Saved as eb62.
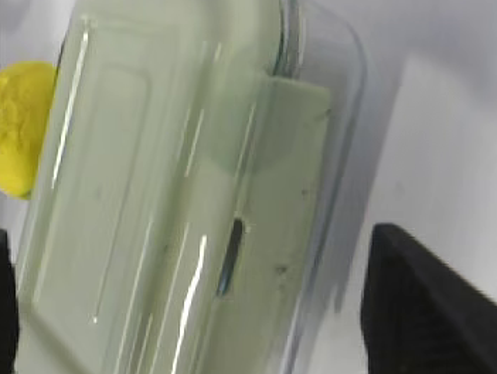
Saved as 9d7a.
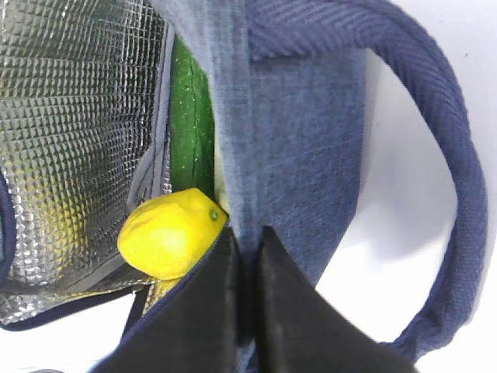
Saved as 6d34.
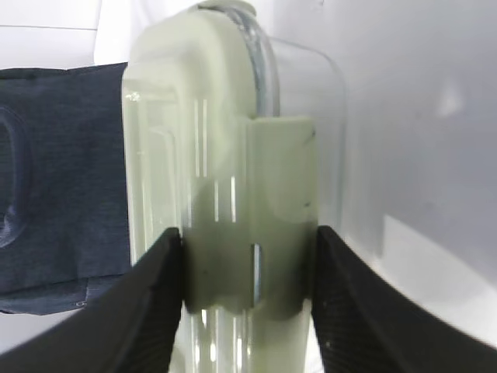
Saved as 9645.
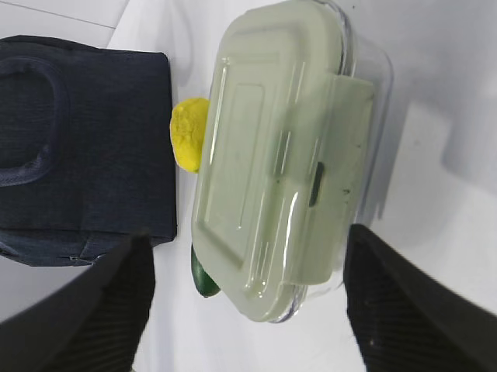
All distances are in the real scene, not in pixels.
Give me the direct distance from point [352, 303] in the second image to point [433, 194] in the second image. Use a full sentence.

The direct distance between point [352, 303] in the second image and point [433, 194] in the second image works out to 0.081 m.

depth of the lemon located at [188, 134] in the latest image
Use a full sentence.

The estimated depth of the lemon located at [188, 134] in the latest image from the camera is 0.302 m.

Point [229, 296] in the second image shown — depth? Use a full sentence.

The camera is separated from point [229, 296] in the second image shown by 0.084 m.

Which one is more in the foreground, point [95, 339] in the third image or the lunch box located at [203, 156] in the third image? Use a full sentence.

Of point [95, 339] in the third image and the lunch box located at [203, 156] in the third image, the shallower in depth is point [95, 339] in the third image.

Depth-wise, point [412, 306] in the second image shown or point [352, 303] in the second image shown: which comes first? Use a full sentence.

Depth-wise, of point [412, 306] in the second image shown and point [352, 303] in the second image shown, the nearer is point [412, 306] in the second image shown.

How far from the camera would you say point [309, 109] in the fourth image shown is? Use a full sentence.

The photo places point [309, 109] in the fourth image shown at a depth of 0.143 m.

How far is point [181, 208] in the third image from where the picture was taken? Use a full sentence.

Point [181, 208] in the third image lies at roughly 0.100 m from the camera.

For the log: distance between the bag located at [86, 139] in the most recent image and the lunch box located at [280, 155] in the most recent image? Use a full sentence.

The real-world distance between the bag located at [86, 139] in the most recent image and the lunch box located at [280, 155] in the most recent image is approximately 0.276 m.

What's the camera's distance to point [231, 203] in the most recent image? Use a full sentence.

The z-distance from the camera to point [231, 203] in the most recent image is 0.186 m.

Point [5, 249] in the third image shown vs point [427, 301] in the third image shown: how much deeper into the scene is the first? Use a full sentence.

Measured from the camera, point [5, 249] in the third image shown sits behind point [427, 301] in the third image shown by 0.191 m.

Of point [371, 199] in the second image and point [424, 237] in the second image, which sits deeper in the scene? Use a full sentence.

Ranking point [371, 199] in the second image and point [424, 237] in the second image by depth, the farther comes out as point [371, 199] in the second image.

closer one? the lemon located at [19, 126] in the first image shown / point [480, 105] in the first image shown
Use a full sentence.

In the depth comparison of the lemon located at [19, 126] in the first image shown and point [480, 105] in the first image shown, the closer one is point [480, 105] in the first image shown.

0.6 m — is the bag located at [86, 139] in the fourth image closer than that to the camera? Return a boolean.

True

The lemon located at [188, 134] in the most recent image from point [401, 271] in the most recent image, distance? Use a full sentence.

The vector from the lemon located at [188, 134] in the most recent image to point [401, 271] in the most recent image has a length of 0.235 m.

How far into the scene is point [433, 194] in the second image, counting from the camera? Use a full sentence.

The photo places point [433, 194] in the second image at a depth of 0.172 m.

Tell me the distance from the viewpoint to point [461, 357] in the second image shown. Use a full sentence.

Looking through the camera, point [461, 357] in the second image shown is about 0.156 m away.

